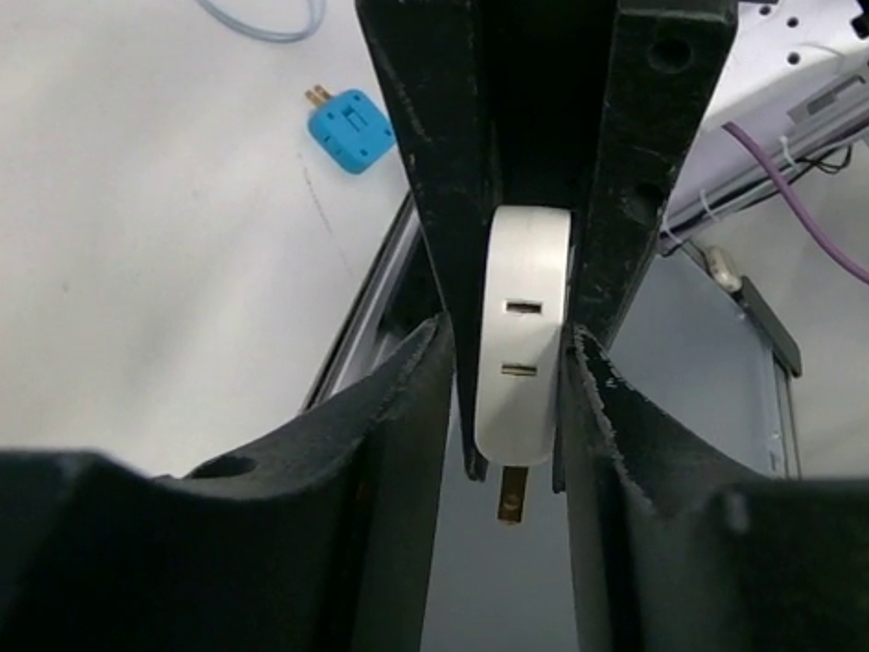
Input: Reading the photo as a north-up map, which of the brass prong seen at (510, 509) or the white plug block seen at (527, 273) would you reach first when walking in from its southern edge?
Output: The brass prong
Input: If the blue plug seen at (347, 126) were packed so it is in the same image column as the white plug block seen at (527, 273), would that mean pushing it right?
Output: Yes
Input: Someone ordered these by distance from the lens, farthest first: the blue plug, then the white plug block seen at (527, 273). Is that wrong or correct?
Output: Correct
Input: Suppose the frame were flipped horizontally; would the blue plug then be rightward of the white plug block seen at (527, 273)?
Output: Yes
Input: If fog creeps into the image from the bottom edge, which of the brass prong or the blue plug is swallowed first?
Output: The brass prong
